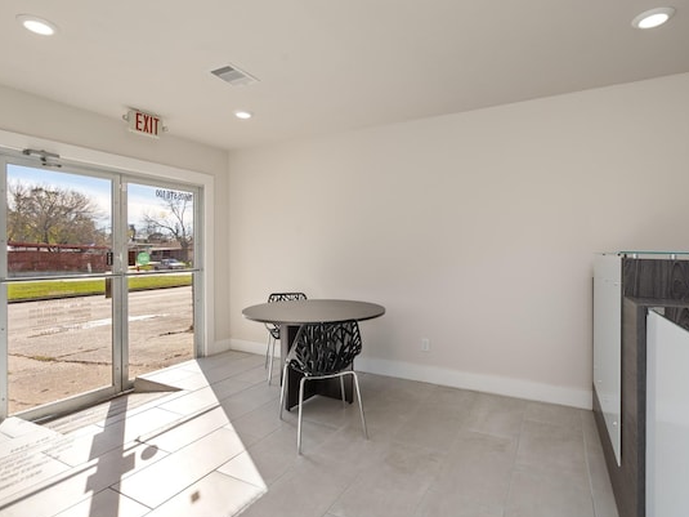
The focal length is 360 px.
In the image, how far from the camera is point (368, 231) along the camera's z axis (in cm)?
384

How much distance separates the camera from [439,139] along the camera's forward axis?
342 centimetres

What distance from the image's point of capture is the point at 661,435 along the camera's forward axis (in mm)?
1136

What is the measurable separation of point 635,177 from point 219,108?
11.7 ft

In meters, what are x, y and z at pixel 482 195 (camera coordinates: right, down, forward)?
(1.29, -0.59, 3.23)

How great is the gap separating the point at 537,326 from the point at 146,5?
11.5ft

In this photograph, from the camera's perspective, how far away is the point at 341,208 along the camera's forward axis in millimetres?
4005

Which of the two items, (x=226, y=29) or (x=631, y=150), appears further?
(x=631, y=150)

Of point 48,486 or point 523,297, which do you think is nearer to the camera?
point 48,486

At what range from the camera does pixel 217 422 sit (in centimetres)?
282

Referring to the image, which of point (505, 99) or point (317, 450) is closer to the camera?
point (317, 450)

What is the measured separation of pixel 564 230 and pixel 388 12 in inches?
85.6

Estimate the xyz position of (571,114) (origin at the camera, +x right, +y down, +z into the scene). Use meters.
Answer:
(1.89, -1.20, 2.84)

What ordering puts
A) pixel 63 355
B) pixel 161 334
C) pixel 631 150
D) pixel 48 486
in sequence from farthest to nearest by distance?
pixel 161 334 > pixel 63 355 > pixel 631 150 > pixel 48 486

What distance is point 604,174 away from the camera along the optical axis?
2.73 m

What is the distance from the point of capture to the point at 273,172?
14.7 feet

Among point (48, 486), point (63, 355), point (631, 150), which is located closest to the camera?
point (48, 486)

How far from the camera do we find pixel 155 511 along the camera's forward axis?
6.14ft

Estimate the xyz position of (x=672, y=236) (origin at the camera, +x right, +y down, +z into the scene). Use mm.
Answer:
(2446, -164, 2501)

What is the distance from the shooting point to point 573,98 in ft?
9.29

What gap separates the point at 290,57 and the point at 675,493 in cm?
284

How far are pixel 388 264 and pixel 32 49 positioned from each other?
3144 mm

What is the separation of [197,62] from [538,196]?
113 inches
